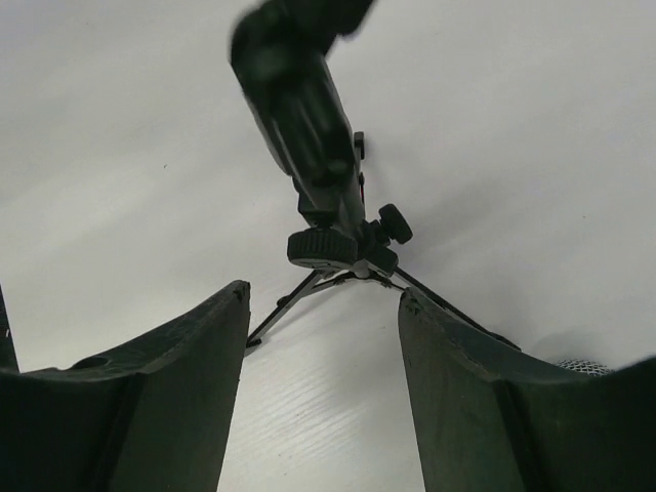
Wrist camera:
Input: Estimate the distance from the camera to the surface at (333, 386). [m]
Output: 0.255 m
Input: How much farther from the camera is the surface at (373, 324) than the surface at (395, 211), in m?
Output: 0.058 m
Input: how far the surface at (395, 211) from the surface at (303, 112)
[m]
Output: 0.125 m
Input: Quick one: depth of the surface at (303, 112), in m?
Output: 0.085 m
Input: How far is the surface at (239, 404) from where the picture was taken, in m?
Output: 0.263 m
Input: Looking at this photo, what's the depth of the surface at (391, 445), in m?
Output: 0.240 m
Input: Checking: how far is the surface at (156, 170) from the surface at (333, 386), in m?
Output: 0.219 m
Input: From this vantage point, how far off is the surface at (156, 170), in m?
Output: 0.325 m
